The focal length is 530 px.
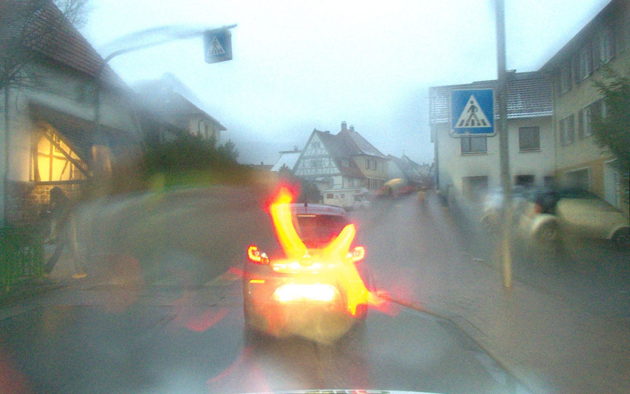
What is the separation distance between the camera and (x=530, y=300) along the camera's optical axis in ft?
25.1

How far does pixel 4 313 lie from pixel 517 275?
8.55 metres

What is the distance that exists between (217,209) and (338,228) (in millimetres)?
20196

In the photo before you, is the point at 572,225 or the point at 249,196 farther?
the point at 249,196

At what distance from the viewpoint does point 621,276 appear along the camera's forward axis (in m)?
9.23

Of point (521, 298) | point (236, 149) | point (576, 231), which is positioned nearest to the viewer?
point (521, 298)

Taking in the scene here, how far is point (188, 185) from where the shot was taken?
24767 mm

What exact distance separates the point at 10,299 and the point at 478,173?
29319 millimetres

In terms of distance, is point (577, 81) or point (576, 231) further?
point (577, 81)

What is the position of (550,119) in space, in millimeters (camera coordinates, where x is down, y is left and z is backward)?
(-4278, -13932, -32069)

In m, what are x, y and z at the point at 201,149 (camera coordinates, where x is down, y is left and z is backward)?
(-2.06, 5.84, -26.12)

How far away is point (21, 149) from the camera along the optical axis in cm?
2069

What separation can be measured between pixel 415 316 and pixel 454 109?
11.6 ft

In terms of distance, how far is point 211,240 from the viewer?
21303 millimetres

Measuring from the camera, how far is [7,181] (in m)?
20.2

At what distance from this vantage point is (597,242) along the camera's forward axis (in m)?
13.3

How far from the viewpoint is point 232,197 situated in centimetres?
2720

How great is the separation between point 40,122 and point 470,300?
65.1ft

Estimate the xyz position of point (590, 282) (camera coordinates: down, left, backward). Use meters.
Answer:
(1.40, -4.50, -8.83)

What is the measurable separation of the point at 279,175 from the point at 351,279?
96.7ft

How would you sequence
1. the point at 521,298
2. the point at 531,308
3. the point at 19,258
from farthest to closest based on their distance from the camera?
the point at 19,258
the point at 521,298
the point at 531,308

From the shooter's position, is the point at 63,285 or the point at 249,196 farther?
the point at 249,196

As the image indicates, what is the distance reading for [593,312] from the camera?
678 cm
